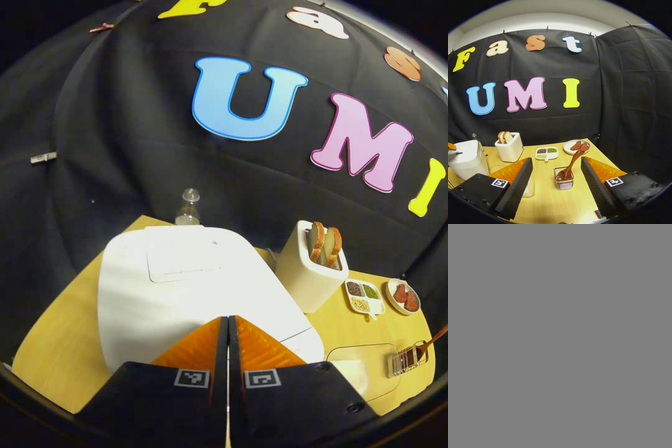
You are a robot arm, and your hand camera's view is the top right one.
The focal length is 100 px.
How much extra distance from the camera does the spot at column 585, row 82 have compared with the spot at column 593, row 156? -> 0.428 m.
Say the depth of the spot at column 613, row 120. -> 0.900 m.
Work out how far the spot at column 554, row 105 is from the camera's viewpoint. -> 0.896 m.
